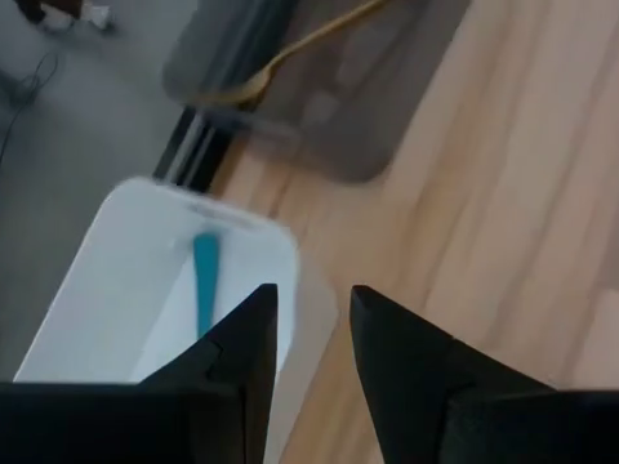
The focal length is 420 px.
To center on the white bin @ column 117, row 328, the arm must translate left.
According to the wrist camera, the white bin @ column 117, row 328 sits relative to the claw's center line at 9.4 cm down.
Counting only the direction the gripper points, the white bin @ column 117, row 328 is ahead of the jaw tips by 13.8 cm.
